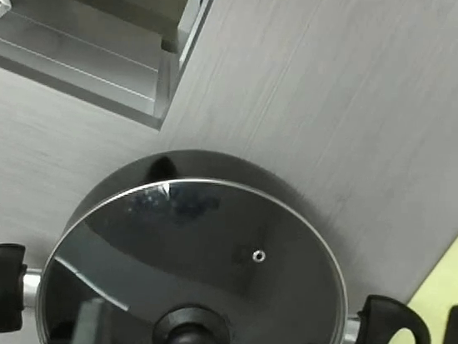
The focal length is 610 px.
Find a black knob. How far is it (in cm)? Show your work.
Location: (189, 330)
Edges: (154, 342), (228, 342)
Size in the image = 228 - 154 = 74 px
Actual size ~ 5.6 cm
Distance = focal length * actual size / size in the image = 610 * 5.6 / 74 = 46.2 cm
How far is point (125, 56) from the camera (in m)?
0.52
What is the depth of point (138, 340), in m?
0.49
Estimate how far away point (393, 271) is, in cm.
58.9
